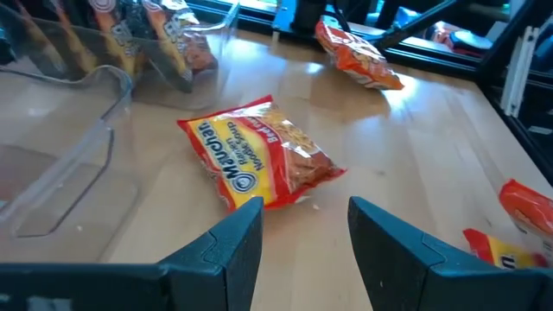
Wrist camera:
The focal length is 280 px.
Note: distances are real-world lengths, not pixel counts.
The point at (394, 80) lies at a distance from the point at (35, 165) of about 45.7 cm.
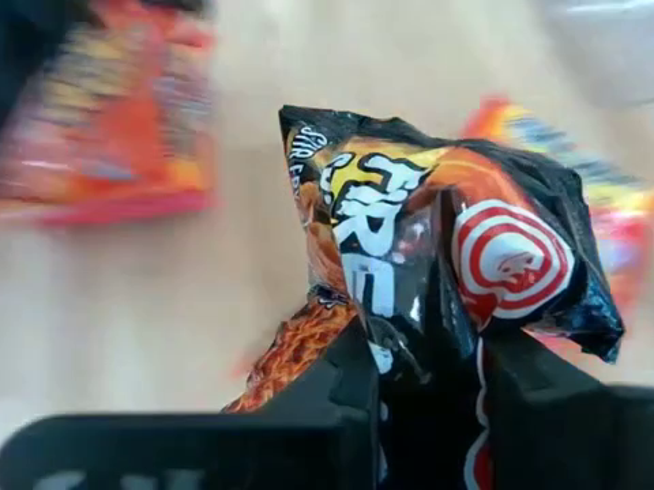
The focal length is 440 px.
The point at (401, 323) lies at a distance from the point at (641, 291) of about 26.9 cm.
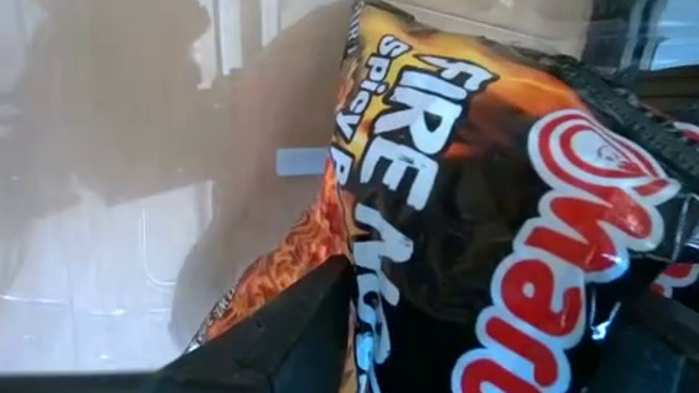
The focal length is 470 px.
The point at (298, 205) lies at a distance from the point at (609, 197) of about 10.6 cm.
